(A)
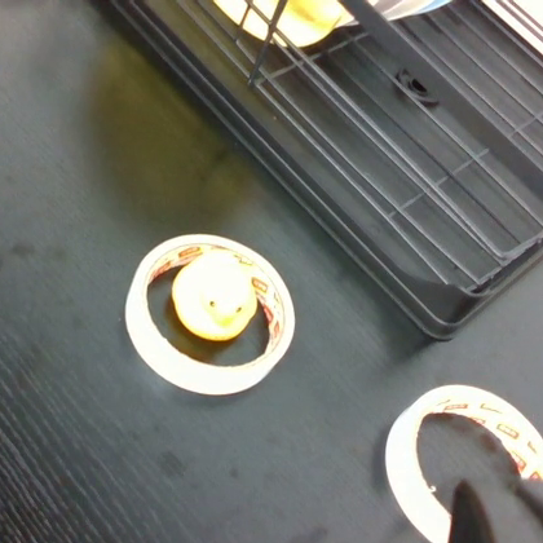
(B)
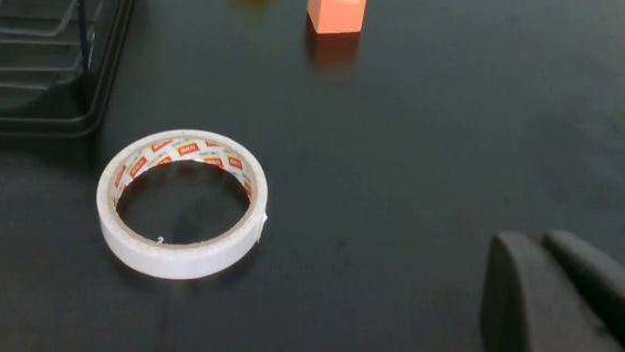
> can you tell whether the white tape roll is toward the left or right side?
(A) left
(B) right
A
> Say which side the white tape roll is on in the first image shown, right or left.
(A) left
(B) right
A
